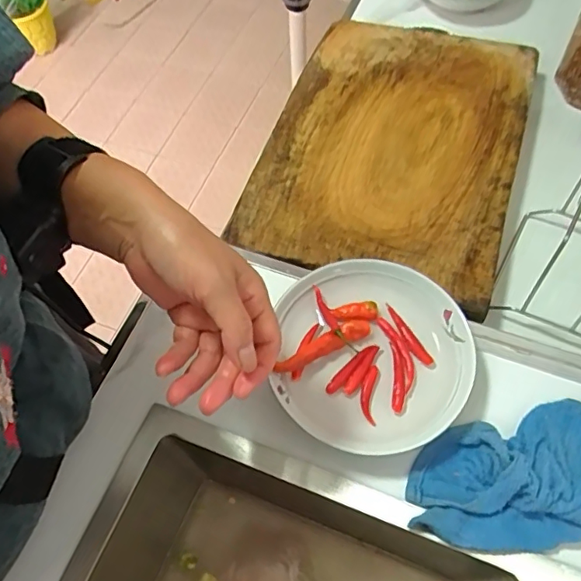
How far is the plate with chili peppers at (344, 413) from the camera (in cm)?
46.7
